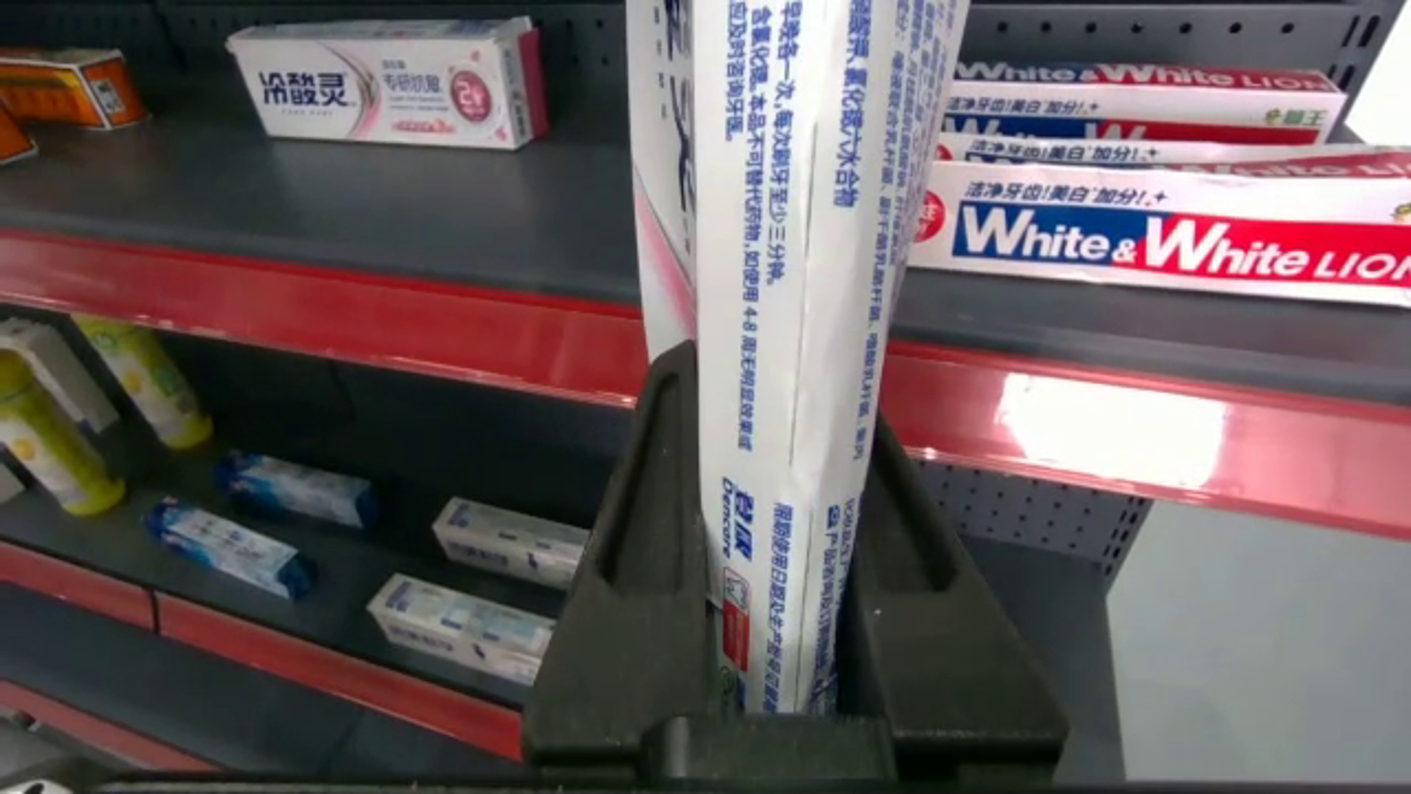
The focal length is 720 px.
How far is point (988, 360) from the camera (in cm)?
24.4
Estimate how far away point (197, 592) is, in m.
0.774
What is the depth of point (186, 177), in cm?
44.3
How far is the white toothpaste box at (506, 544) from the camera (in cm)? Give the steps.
Real size ≈ 6.2 cm
Edges: (499, 573), (514, 513)
Size in pixels = sqrt((514 - 499)^2 + (573 - 513)^2) = 62 px
Depth = focal length * real size / size in pixels = 720 * 6.2 / 62 = 72.0 cm
